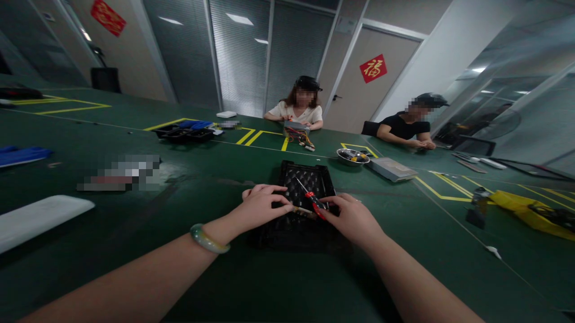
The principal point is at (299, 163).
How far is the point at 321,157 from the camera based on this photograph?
27.43 inches

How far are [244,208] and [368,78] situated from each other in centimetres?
344.0

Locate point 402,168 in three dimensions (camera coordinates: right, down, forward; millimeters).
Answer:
(475, 29, 644)

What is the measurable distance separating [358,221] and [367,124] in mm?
1857

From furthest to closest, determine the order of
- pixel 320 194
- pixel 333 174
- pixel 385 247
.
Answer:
pixel 333 174 > pixel 320 194 > pixel 385 247

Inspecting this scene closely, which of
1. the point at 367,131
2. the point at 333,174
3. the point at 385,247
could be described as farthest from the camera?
the point at 367,131

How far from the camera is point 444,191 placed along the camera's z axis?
612mm

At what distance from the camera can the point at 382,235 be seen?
24.4cm

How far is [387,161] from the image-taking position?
0.73m

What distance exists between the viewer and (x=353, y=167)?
649 millimetres

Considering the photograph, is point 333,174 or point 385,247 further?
point 333,174

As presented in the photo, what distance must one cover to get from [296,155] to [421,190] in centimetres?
55.9

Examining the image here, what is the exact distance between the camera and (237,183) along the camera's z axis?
0.42 meters

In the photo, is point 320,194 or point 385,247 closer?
point 385,247

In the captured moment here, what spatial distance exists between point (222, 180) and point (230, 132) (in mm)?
506

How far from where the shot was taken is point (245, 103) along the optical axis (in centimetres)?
320.1

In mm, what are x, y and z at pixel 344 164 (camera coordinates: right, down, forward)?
(209, 1, 663)

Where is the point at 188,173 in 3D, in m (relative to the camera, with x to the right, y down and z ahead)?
(-0.347, 0.036, 0.431)

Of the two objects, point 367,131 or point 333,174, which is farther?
point 367,131

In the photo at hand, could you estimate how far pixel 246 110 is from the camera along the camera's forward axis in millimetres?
3270

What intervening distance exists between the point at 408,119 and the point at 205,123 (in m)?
1.65

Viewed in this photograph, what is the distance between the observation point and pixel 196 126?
2.145ft

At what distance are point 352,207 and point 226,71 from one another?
374.6 centimetres
